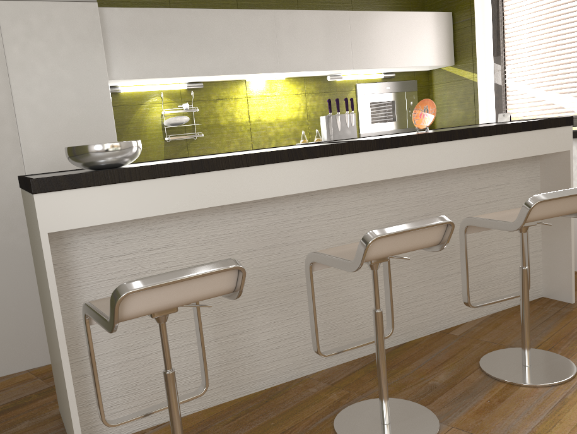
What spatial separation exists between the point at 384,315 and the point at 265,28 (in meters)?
2.17

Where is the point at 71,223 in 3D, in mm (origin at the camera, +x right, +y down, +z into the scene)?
(-781, 23, 1998)

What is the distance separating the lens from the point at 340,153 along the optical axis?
253 centimetres

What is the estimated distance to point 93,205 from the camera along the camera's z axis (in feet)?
6.66

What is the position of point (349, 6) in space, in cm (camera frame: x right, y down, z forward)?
(50, -173, 465)

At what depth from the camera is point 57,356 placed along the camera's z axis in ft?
7.20

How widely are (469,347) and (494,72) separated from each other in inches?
105

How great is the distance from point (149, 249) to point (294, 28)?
2.34 metres

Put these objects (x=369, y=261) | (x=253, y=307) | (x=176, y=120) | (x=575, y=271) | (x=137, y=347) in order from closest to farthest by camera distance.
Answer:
(x=369, y=261)
(x=137, y=347)
(x=253, y=307)
(x=176, y=120)
(x=575, y=271)

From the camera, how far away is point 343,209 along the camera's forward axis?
2.82m

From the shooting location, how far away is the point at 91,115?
3.28m

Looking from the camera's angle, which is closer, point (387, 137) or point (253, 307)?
point (253, 307)

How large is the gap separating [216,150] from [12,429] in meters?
2.33

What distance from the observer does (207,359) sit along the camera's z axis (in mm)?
2524

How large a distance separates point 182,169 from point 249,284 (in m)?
0.69

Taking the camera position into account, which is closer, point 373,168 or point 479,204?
point 373,168

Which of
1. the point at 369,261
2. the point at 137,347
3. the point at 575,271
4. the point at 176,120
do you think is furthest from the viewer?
the point at 575,271

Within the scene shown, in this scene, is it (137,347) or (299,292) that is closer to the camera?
(137,347)

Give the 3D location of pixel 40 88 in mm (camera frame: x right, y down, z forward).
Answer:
(-1400, -721, 3135)

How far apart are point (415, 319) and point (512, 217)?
0.90 metres

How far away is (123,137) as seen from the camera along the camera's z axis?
3838 mm

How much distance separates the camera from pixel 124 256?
230cm

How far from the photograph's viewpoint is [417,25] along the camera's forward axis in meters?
4.58
